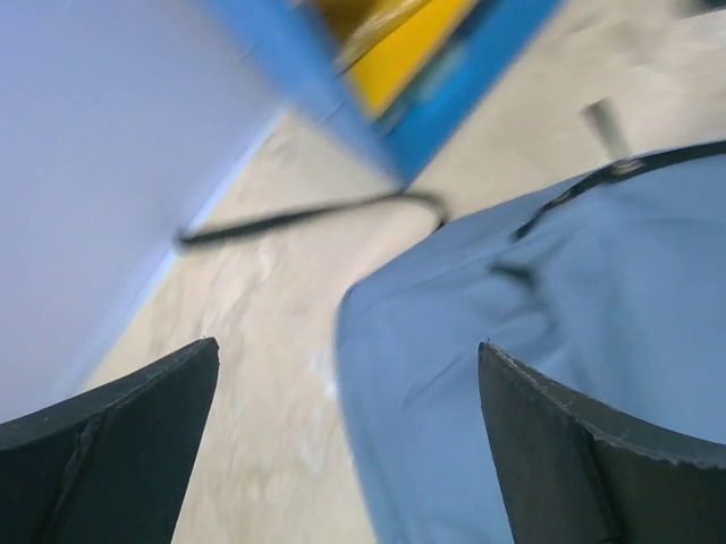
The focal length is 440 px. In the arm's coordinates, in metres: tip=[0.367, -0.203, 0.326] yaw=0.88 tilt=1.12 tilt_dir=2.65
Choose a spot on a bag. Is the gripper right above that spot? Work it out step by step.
Bag: pixel (591, 277)
Spot straight below the gripper: (456, 369)
Offset right in the image ~ 0.099 m
Offset up in the image ~ 0.065 m
Image right, in the arm's axes = (cos(yaw), sin(yaw)) = (cos(0.88), sin(0.88)) = (0.637, 0.771)
Image up, in the arm's axes = (-sin(yaw), cos(yaw)) = (-0.771, 0.637)
Move = offset right * image right + offset up * image up = 0.099 * (0.637, 0.771) + 0.065 * (-0.771, 0.637) = (0.013, 0.118) m
New position = tip + move = (0.367, -0.203) + (0.013, 0.118) = (0.380, -0.085) m
Distance to move = sqrt(0.013**2 + 0.118**2) = 0.119 m
Lined up (within 0.02 m)? 0.119 >= 0.02, so no
